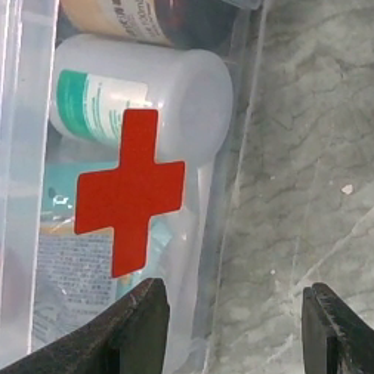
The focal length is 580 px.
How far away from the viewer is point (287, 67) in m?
0.233

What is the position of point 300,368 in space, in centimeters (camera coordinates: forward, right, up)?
(23.6, 4.8, -7.6)

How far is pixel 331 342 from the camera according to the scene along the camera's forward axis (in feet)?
0.317

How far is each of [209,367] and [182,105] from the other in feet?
0.399

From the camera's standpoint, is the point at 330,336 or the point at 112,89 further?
the point at 112,89

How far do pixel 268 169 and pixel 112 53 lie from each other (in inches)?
2.99

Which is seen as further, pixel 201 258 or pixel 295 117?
pixel 201 258

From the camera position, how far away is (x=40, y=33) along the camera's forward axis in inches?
5.66

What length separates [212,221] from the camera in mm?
257

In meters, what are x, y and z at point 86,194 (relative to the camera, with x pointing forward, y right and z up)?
(0.182, -0.030, -0.002)

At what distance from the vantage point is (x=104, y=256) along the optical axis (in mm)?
198

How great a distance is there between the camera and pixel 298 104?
23.1 cm

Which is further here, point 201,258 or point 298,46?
point 201,258

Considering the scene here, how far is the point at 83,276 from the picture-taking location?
0.744 feet

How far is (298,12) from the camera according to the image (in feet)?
0.753

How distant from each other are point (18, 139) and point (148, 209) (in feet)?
0.235

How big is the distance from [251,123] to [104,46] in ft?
0.216
